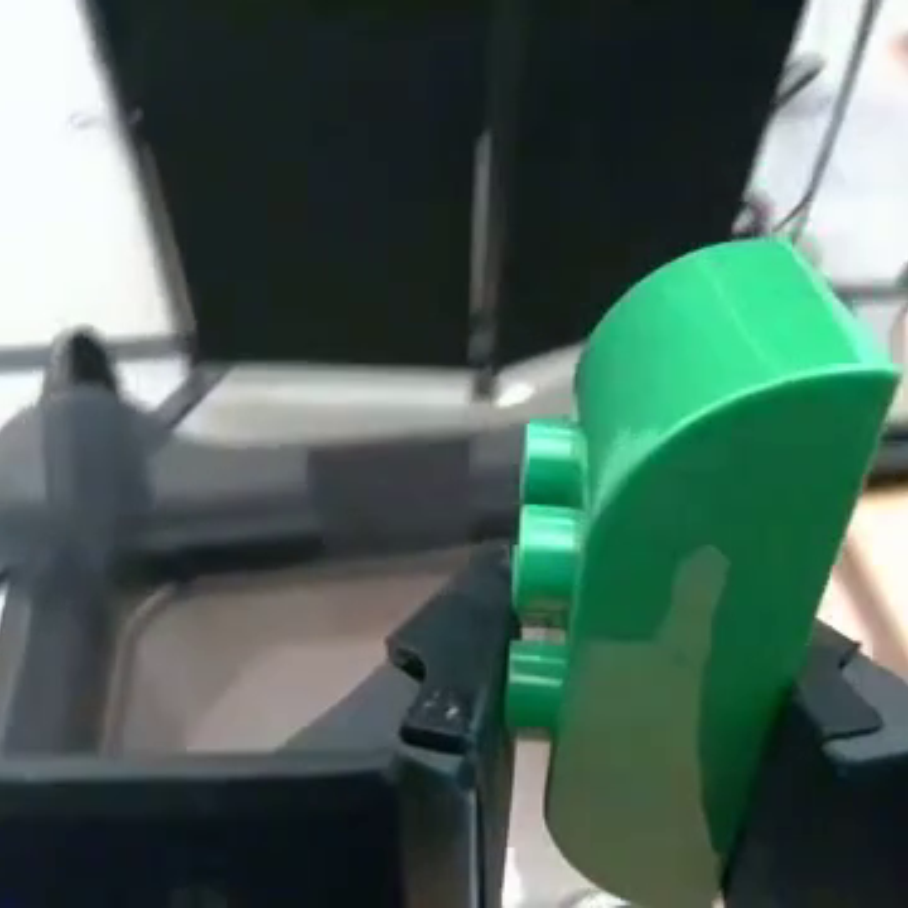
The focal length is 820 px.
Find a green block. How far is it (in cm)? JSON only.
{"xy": [697, 568], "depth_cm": 6.4}
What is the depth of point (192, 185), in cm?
122.9
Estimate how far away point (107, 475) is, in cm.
22.5
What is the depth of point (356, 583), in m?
0.27
